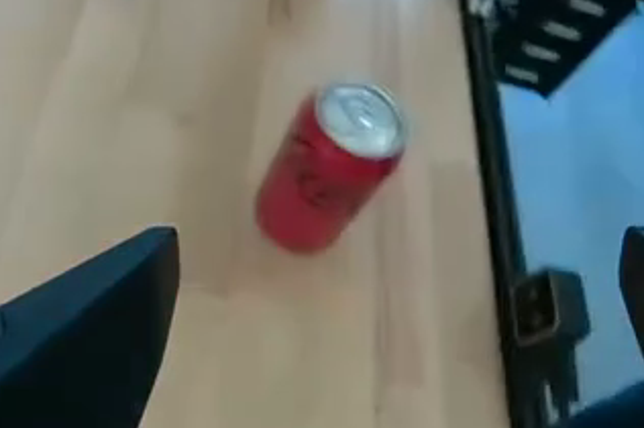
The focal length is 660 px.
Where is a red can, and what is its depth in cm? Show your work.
Position in the image: (347, 139)
Endpoints: (284, 142), (374, 189)
Apparent size = sqrt((374 - 284)^2 + (189 - 142)^2) = 102 px
Physical size ≈ 5.9 cm
Depth = focal length * physical size / apparent size = 660 * 5.9 / 102 = 38.2 cm
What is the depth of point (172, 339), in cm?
38.6
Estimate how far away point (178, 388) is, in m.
0.37
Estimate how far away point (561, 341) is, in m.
0.42
